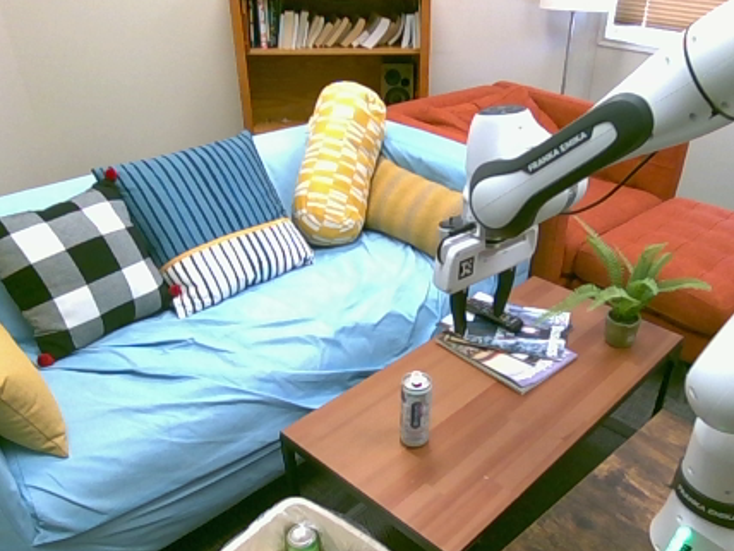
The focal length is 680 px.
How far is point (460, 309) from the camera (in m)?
1.061
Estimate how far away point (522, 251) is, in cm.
108.2
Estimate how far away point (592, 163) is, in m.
0.753
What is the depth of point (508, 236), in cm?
85.9
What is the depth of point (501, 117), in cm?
89.7
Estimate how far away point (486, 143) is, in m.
0.915
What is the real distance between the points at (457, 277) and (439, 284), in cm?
2.7
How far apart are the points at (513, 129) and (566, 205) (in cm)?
12.2
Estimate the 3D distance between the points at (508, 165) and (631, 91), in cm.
16.1
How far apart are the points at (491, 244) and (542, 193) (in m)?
0.214
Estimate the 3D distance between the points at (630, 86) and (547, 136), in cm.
18.9
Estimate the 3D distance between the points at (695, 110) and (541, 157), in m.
0.167
